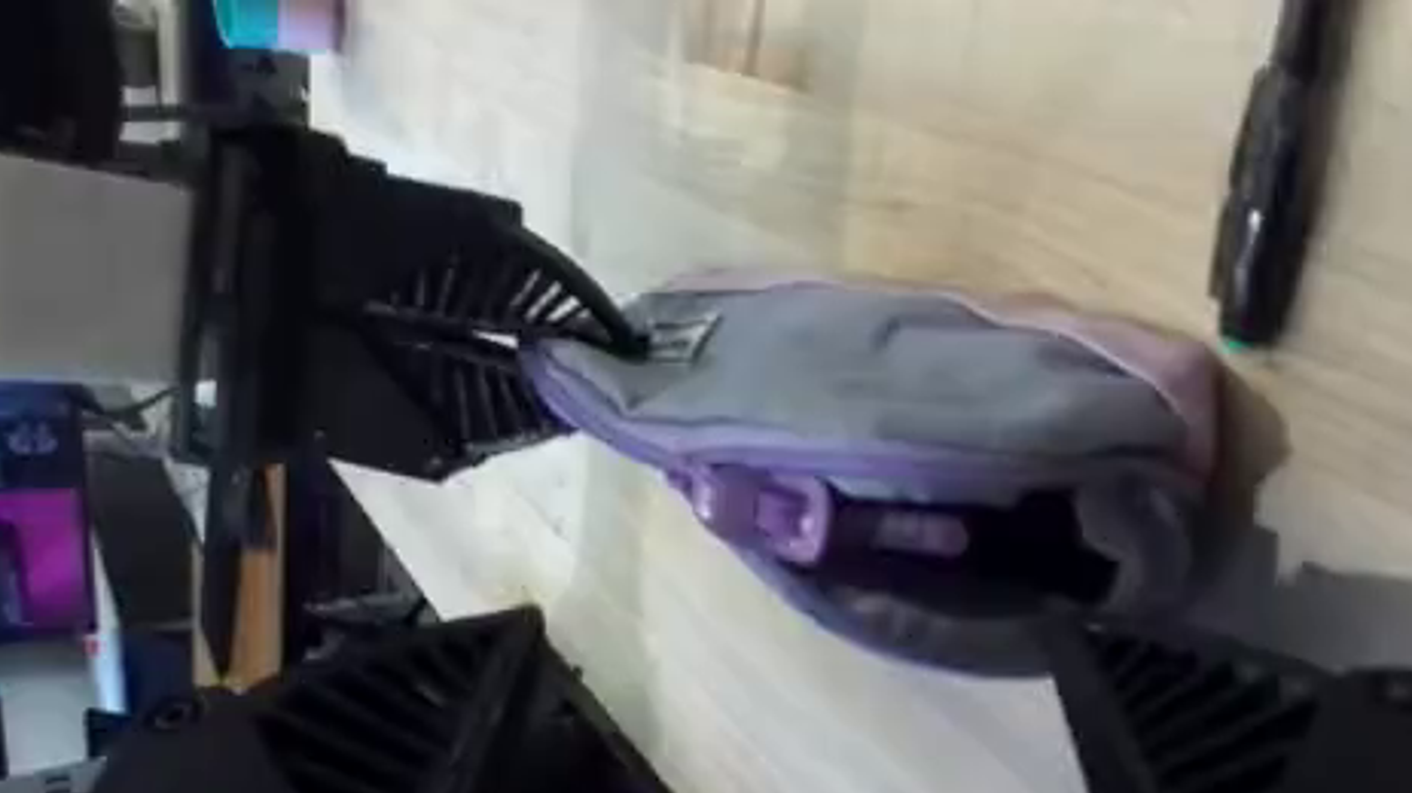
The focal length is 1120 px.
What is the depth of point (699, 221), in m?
0.42
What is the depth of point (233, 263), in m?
0.31
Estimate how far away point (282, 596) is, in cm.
143.0
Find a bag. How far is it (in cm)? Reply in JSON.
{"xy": [919, 385], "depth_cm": 23.0}
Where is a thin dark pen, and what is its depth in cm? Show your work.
Pixel: (1267, 169)
Edges: (1234, 160), (1326, 180)
Span in the image = √((1326 - 1234)² + (180 - 160)²) = 94 px
Actual span ≈ 1.9 cm
Distance = focal length × actual span / span in the image = 1120 × 1.9 / 94 = 22.6 cm
